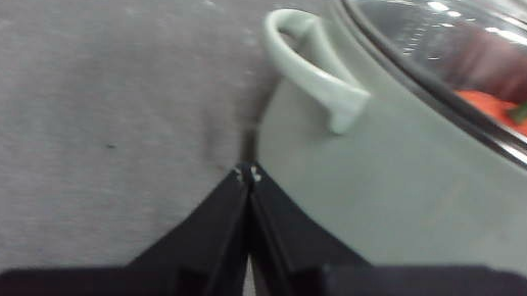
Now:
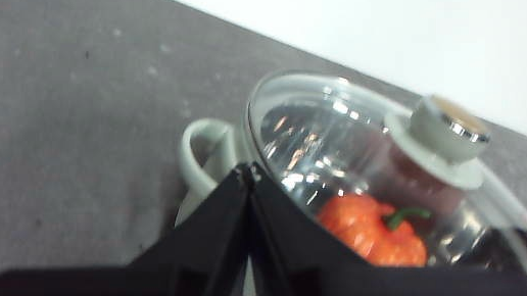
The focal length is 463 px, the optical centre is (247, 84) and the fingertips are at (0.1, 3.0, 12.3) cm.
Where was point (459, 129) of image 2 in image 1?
out of view
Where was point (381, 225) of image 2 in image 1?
[507, 119]
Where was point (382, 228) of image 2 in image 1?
[509, 122]
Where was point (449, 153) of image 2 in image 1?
out of view
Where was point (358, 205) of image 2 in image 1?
[477, 100]
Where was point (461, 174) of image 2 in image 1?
out of view
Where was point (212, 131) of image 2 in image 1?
[297, 21]
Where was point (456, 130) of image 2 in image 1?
out of view
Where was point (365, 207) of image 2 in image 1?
[484, 102]
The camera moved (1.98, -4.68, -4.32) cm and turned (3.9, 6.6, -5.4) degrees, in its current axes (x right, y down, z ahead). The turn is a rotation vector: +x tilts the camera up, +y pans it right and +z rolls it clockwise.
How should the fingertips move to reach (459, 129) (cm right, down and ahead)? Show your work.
Same point in image 1: out of view, so can't triangulate
Estimated depth ≈ 27.3 cm
Right of the camera = (x − centre x) × depth ÷ focal length = (459 − 247) × 27.3 ÷ 463 = 12.5 cm
Down from the camera = (y − centre y) × depth ÷ focal length = (129 − 84) × 27.3 ÷ 463 = 2.7 cm
From the fingertips = (right, down, depth) − fingertips = (12.5, 2.7, 27.3) − (0.1, 3.0, 12.3) = (12.4, -0.3, 15.0) cm
Would closing now pinch that exact spot? no
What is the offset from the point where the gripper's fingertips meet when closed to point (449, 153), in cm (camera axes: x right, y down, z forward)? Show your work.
Same point in image 1: out of view, so can't triangulate
Estimated depth ≈ 27.8 cm
Right of the camera = (x − centre x) × depth ÷ focal length = (449 − 247) × 27.8 ÷ 463 = 12.1 cm
Down from the camera = (y − centre y) × depth ÷ focal length = (153 − 84) × 27.8 ÷ 463 = 4.1 cm
From the fingertips = (right, down, depth) − fingertips = (12.1, 4.1, 27.8) − (0.1, 3.0, 12.3) = (12.0, 1.1, 15.5) cm
Would closing now pinch that exact spot? no
